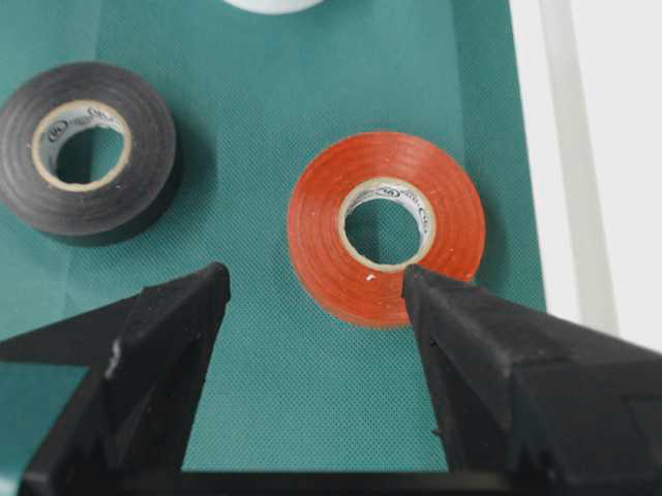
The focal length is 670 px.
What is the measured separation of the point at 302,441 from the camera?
0.807 ft

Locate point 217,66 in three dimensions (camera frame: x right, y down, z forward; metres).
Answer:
(-0.046, -0.080, 0.282)

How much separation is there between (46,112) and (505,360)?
0.218 meters

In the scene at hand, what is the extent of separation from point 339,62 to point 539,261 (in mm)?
117

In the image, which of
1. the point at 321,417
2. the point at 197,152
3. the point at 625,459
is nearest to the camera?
the point at 625,459

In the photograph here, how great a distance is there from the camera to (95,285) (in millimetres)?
257

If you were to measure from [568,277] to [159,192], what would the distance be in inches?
5.86

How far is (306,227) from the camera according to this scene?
0.810 feet

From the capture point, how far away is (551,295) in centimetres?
22.7

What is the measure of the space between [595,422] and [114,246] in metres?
0.217

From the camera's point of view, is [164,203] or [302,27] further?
[302,27]

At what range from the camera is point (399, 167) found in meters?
0.254

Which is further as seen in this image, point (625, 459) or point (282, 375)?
point (282, 375)

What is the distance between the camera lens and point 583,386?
83 mm

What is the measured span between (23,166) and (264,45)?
109mm

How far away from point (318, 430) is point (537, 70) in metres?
0.153

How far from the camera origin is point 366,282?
242mm

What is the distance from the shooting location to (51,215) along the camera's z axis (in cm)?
24.4

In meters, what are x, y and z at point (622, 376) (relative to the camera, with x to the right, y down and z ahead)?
(0.037, 0.015, 0.085)

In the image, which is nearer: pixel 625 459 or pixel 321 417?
pixel 625 459

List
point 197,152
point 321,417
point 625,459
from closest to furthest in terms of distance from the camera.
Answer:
point 625,459 < point 321,417 < point 197,152

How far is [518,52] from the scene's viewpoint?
24.5 cm

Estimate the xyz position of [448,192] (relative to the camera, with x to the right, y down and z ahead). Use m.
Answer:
(0.046, -0.024, 0.252)
